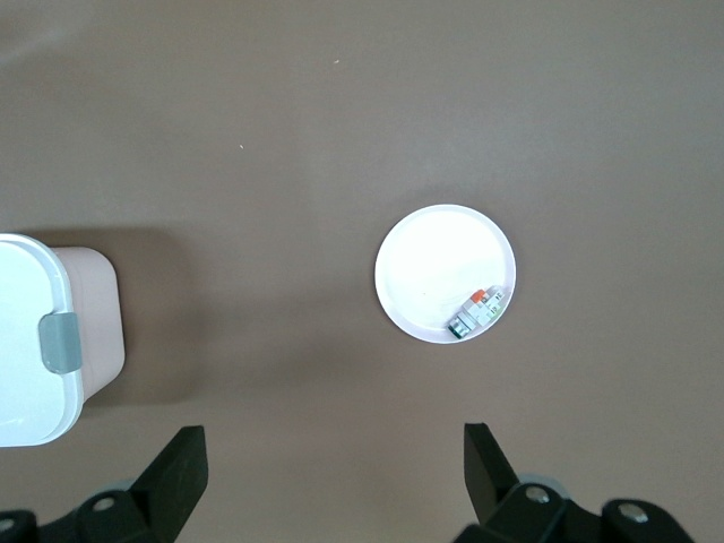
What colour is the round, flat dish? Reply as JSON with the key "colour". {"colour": "white"}
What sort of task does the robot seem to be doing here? Picking up or placing a small object
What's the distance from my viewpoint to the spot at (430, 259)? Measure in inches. The camera is separated from the spot at (430, 259) by 23.2 in.
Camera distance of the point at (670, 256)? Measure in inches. The range from the camera to the point at (670, 256) is 22.7 in.
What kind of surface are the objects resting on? A plain grey-brown surface
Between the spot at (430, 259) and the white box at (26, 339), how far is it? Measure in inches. Between the white box at (26, 339) and the spot at (430, 259), the distance is 18.8 in.
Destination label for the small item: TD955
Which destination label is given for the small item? TD955
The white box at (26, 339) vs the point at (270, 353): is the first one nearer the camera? Yes
